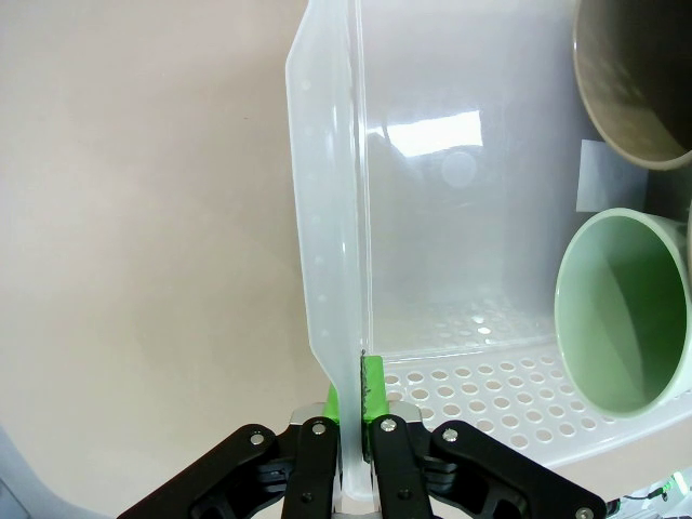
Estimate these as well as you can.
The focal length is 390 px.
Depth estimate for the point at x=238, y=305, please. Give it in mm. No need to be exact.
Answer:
210
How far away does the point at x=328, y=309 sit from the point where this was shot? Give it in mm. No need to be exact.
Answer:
101
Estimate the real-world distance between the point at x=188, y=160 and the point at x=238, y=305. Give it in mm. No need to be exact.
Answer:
82
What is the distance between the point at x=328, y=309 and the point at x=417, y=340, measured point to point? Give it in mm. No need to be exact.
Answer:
133
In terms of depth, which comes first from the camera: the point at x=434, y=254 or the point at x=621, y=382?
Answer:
point at x=621, y=382
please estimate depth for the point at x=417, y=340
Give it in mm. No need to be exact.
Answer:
222
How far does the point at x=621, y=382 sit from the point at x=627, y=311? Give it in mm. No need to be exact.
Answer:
39
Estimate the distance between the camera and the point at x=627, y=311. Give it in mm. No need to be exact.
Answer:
166
